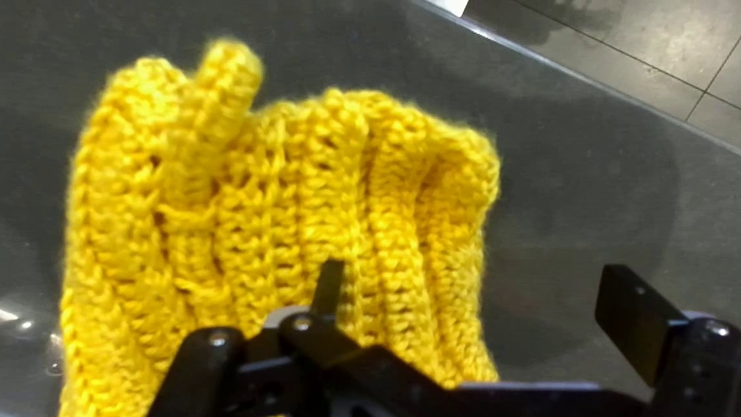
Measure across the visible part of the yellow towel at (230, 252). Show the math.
True size ≈ 13.9 cm
Endpoints: (66, 251), (481, 255)
Apparent size = √((481 - 66)² + (255 - 251)²) = 415 px
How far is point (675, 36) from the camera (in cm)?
95.2
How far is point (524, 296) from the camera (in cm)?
20.4
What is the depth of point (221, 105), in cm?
11.6
